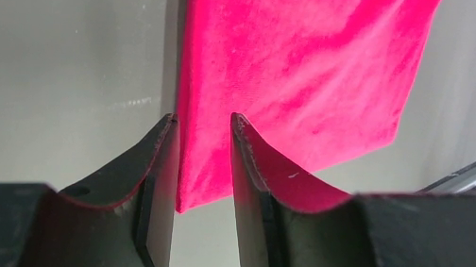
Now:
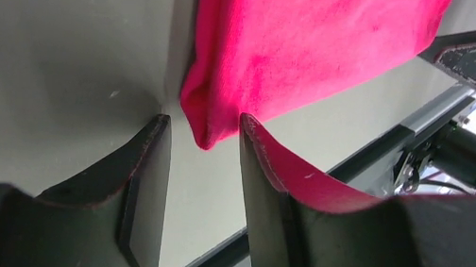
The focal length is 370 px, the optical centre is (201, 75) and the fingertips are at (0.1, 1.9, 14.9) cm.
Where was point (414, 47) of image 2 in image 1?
[364, 145]
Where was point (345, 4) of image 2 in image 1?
[283, 117]
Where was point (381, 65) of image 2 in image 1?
[328, 159]
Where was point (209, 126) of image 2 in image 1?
[182, 196]
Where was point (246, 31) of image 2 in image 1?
[204, 136]
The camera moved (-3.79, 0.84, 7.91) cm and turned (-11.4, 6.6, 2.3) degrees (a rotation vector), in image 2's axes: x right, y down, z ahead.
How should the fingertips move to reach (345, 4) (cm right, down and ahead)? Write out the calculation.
Match in image 1: (283, 117)
Lens distortion: small
Without the rotation = (283, 117) rotated by (11.4, -6.6, -2.3) degrees = (239, 41)
Shift in x = 239 - 345 = -106 px
Pixels from centre = 239 - 201 = 38 px
Depth = (focal length * move right - pixels from centre * move ahead) / shift = (370 * (-3.79) - 38 * 7.91) / (-106) = (-1402.3 - 300.58) / (-106) = -1702.88 / (-106) = 16.1 cm
Right of the camera = (x - centre x) * depth / focal length = (345 - 201) * 16.1 / 370 = 6.3 cm
Down from the camera = (y - centre y) * depth / focal length = (4 - 75) * 16.1 / 370 = -3.1 cm
From the fingertips = (right, down, depth) - fingertips = (6.3, -3.1, 16.1) - (0.1, 1.9, 14.9) = (6.2, -5.0, 1.2) cm
Between the fingers? no
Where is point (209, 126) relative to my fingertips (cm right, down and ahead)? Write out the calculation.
Match in image 1: (182, 196)
Lens distortion: small
Without the rotation = (182, 196) rotated by (11.4, -6.6, -2.3) degrees = (144, 121)
Shift in x = 144 - 209 = -65 px
Pixels from centre = 144 - 201 = -57 px
Depth = (focal length * move right - pixels from centre * move ahead) / shift = (370 * (-3.79) - (-57) * 7.91) / (-65) = (-1402.3 - (-450.87)) / (-65) = -951.43 / (-65) = 14.6 cm
Right of the camera = (x - centre x) * depth / focal length = (209 - 201) * 14.6 / 370 = 0.3 cm
Down from the camera = (y - centre y) * depth / focal length = (126 - 75) * 14.6 / 370 = 2.0 cm
From the fingertips = (right, down, depth) - fingertips = (0.3, 2.0, 14.6) - (0.1, 1.9, 14.9) = (0.2, 0.1, -0.3) cm
Between the fingers? yes
